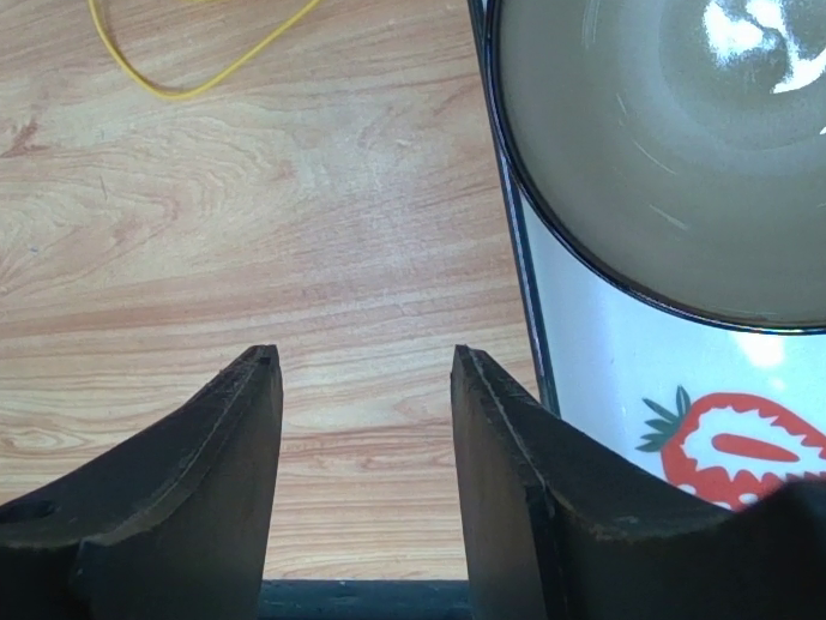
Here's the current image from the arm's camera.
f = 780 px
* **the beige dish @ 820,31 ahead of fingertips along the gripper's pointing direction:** 93 millimeters
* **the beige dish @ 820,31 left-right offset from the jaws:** Right 118 millimeters
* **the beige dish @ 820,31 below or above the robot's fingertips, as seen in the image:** Above
